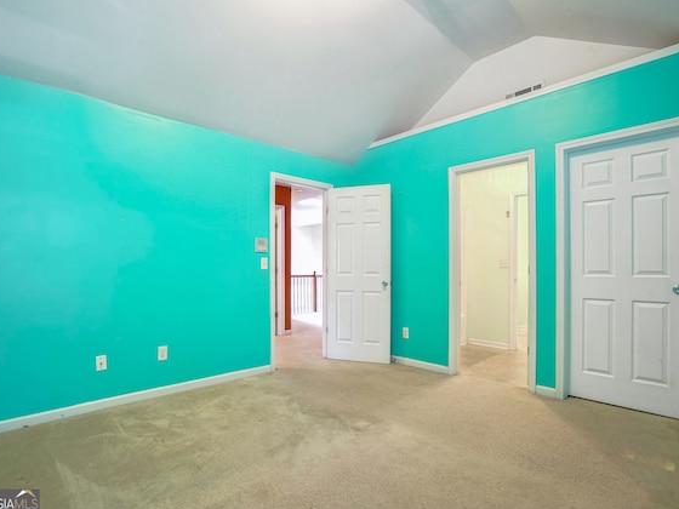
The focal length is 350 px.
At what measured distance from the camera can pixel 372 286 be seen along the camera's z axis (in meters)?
4.01

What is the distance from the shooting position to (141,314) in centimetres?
293

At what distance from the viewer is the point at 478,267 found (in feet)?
15.7

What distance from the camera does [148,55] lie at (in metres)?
2.57

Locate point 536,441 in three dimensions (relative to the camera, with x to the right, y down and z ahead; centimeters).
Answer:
(122, 116, 210)

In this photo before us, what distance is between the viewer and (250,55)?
2775mm

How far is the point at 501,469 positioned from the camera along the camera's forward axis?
182 centimetres

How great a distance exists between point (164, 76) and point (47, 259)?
161 centimetres

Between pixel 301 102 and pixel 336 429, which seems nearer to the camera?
pixel 336 429

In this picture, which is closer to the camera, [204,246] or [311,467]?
[311,467]

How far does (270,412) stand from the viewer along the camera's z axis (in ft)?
8.57

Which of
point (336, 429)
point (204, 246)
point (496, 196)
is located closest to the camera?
point (336, 429)

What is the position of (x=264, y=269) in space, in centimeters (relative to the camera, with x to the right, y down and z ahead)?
(-78, 16, 367)

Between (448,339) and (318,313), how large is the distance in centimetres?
515

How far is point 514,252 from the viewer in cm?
455

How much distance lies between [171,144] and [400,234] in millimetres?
2454

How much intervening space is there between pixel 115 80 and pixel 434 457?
338 centimetres

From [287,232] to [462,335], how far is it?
3.11m

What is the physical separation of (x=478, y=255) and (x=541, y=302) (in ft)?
6.49

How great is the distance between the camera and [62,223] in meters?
2.61

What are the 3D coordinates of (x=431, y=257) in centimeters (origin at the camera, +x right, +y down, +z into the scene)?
(98, 3, 367)

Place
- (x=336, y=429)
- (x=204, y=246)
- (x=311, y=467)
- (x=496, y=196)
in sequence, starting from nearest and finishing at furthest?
(x=311, y=467), (x=336, y=429), (x=204, y=246), (x=496, y=196)
